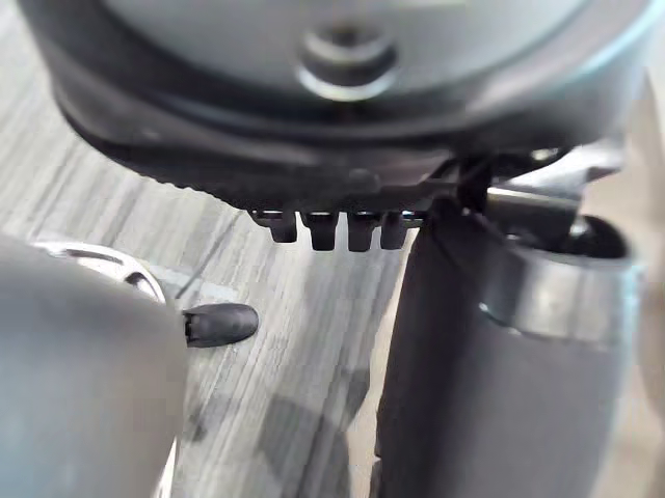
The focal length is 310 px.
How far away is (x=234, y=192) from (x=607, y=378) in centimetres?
7.4

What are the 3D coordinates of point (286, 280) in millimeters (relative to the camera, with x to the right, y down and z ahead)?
(-111, 27, 585)

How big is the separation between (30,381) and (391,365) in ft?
0.474

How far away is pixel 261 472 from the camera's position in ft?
1.737

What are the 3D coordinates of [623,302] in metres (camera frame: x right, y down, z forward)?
(0.035, 0.004, 0.038)

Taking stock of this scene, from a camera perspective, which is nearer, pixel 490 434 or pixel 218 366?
pixel 490 434

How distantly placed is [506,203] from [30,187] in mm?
722

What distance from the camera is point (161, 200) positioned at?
0.549 m

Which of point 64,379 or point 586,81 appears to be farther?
point 64,379

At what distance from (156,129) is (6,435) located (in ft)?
0.449

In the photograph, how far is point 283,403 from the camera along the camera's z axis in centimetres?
55.4

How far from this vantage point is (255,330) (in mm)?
557

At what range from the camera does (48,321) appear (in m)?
0.134

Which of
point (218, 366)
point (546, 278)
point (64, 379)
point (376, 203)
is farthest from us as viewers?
point (218, 366)

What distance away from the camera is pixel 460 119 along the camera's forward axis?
4.2 cm

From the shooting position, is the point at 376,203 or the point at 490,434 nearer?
the point at 490,434

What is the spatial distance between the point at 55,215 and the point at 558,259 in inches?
27.33

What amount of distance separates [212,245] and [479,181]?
0.572 metres

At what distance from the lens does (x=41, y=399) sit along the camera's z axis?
0.399 ft

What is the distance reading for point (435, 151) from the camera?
0.153 ft

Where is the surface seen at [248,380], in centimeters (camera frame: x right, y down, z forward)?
(-16.8, 19.8, 54.3)

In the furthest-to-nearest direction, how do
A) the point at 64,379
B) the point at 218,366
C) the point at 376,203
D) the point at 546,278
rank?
1. the point at 218,366
2. the point at 64,379
3. the point at 376,203
4. the point at 546,278

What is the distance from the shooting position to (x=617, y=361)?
40 millimetres
